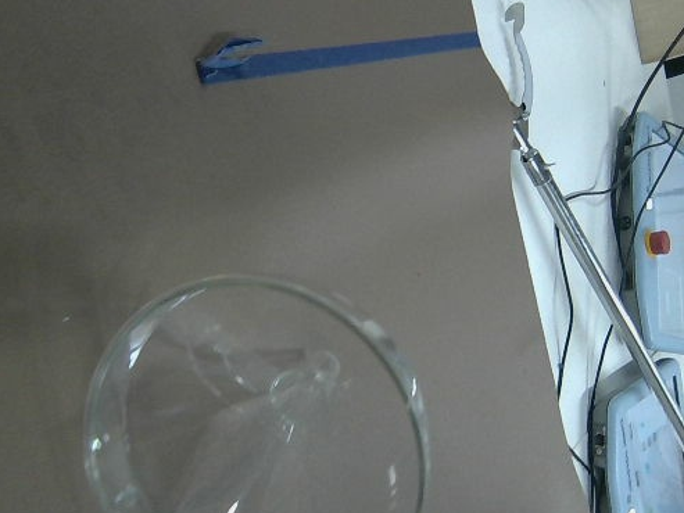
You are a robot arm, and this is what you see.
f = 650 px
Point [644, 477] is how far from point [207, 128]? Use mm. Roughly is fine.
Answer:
Around 694 millimetres.
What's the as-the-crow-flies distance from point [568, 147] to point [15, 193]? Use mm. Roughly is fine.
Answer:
Around 642 millimetres.
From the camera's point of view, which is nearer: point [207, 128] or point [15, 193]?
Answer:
Point [15, 193].
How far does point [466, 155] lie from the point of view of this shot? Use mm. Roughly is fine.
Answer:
Around 399 millimetres.
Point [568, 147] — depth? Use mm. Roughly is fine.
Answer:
Around 732 millimetres.
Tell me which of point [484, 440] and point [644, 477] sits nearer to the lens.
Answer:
Point [484, 440].
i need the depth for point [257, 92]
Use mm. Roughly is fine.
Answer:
Around 286 millimetres.
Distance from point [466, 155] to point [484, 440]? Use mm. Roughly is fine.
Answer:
Around 173 millimetres.
